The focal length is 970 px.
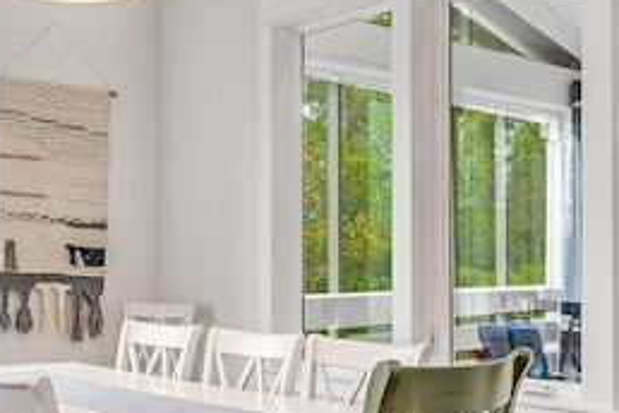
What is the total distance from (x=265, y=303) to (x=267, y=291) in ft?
0.20

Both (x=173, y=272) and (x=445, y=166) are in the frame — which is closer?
(x=445, y=166)

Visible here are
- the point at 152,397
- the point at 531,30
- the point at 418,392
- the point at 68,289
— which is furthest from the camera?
the point at 68,289

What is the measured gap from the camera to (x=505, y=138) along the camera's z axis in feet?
13.8

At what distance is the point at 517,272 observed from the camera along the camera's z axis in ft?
13.5

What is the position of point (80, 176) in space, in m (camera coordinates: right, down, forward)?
(-1.24, -0.17, 5.16)

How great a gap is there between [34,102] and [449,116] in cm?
212

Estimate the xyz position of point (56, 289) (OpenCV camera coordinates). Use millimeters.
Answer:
(-1346, 436, 5037)

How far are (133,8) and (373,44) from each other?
5.19ft

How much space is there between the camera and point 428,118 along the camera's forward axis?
14.3 ft

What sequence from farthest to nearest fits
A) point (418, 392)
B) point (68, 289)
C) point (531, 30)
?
point (68, 289)
point (531, 30)
point (418, 392)

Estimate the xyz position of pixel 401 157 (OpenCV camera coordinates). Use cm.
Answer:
(38, -21, 433)

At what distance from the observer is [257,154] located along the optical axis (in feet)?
16.4

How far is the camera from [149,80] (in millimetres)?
5546

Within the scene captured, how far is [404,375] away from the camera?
1.62 m

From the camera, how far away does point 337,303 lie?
4771mm

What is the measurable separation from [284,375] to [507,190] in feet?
5.41

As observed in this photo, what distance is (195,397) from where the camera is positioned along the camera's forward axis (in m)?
2.79

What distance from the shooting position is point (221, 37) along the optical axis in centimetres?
520

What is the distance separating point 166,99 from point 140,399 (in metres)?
3.07

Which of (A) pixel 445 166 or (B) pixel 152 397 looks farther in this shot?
(A) pixel 445 166

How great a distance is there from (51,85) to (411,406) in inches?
153
